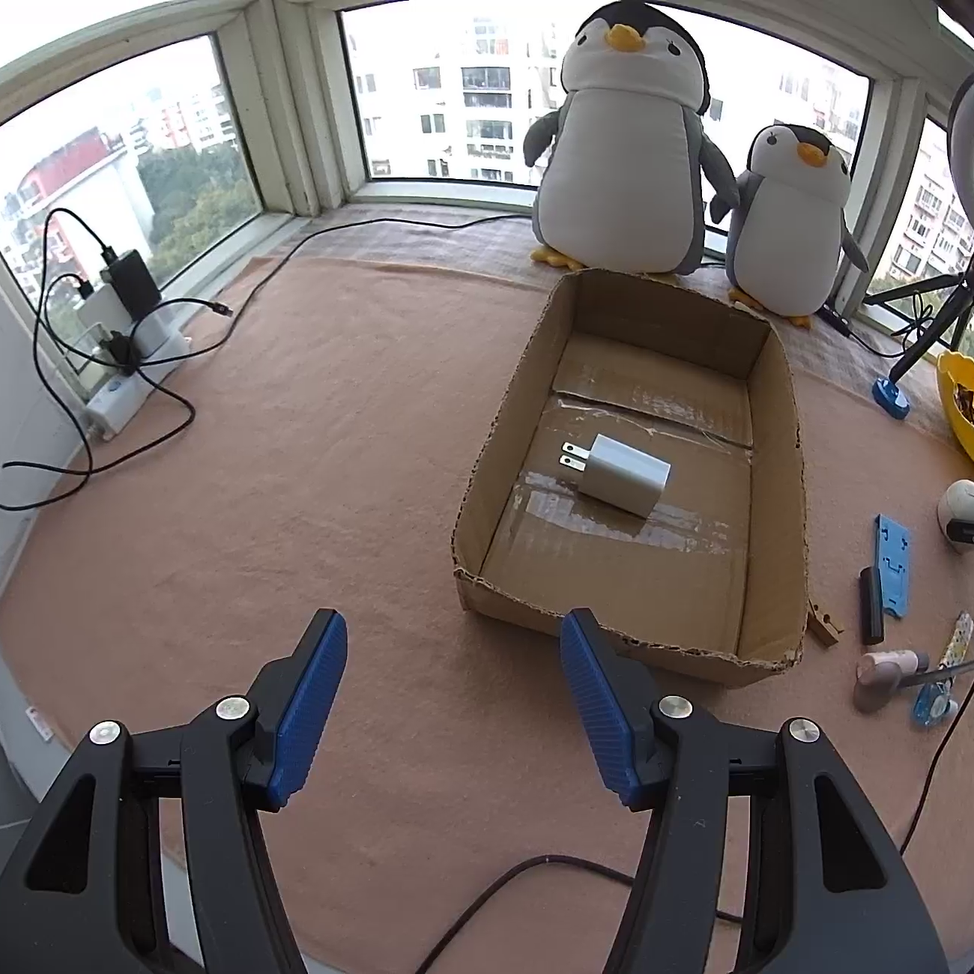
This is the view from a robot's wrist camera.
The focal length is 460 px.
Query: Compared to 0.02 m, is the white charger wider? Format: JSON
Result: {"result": true}
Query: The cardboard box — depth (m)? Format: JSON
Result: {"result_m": 0.23}
